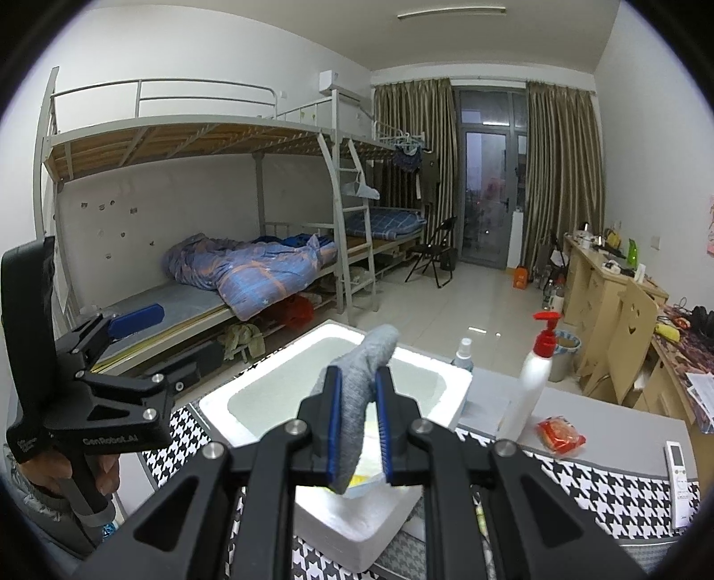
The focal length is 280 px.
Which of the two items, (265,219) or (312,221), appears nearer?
(265,219)

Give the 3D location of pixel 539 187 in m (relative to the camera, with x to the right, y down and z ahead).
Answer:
(2.236, -1.439, 2.609)

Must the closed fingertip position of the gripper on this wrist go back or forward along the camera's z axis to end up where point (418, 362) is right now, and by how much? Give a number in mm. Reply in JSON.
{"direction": "forward", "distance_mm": 115}

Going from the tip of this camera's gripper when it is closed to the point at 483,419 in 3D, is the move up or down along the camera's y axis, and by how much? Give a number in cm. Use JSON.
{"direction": "down", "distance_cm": 13.9}

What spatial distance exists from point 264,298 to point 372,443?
47.09 inches

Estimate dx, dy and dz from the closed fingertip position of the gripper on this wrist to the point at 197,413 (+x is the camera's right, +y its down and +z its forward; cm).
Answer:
(-26.2, 14.1, 23.4)

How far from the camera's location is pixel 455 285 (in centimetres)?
290.0

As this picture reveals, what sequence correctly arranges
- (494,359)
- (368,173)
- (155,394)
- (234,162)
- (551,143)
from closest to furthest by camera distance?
(155,394)
(494,359)
(234,162)
(551,143)
(368,173)

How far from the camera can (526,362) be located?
272mm

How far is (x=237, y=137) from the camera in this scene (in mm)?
1462

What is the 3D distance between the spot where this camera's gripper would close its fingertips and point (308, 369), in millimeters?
157

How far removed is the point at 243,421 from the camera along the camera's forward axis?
20.8cm

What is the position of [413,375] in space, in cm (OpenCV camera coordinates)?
(5.1, 6.6, 24.3)

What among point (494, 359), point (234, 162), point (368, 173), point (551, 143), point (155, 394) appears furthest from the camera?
point (368, 173)

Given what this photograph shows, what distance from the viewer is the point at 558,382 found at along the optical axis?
4.457 ft

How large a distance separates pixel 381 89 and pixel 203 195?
3099 millimetres

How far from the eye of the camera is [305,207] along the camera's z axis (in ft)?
9.467

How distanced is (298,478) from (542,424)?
15.80 inches

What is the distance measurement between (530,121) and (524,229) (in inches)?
57.90

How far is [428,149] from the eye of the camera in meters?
3.190

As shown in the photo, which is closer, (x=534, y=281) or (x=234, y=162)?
(x=234, y=162)

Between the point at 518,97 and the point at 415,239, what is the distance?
102.09 inches

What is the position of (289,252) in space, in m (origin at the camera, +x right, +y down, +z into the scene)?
(-0.432, -0.328, 1.674)

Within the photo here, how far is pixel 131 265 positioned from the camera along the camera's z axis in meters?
1.492

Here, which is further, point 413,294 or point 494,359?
point 413,294

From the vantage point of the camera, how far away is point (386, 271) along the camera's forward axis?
332.1cm

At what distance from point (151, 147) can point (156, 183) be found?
1.512 ft
